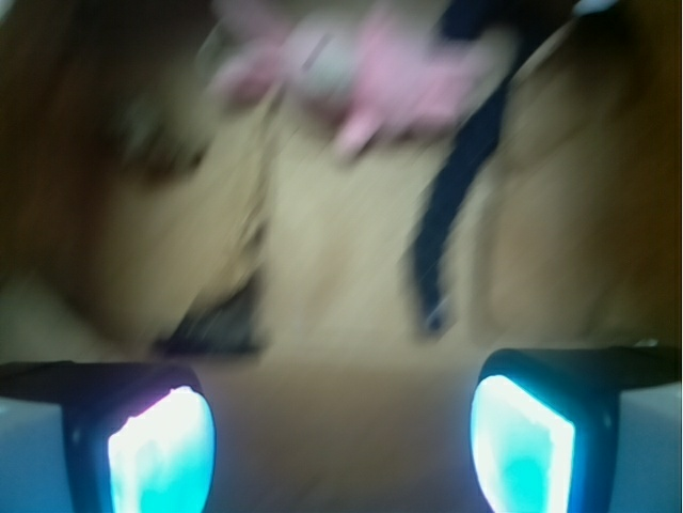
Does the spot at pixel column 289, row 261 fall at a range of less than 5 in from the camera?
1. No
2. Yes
1

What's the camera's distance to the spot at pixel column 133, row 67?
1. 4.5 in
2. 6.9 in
2

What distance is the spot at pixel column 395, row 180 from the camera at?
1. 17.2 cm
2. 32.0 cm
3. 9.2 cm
1

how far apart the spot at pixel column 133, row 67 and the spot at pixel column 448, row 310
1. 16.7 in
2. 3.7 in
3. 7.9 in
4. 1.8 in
3

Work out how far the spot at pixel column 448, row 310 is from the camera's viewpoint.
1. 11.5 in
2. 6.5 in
2

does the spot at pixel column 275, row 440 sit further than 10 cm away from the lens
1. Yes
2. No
1

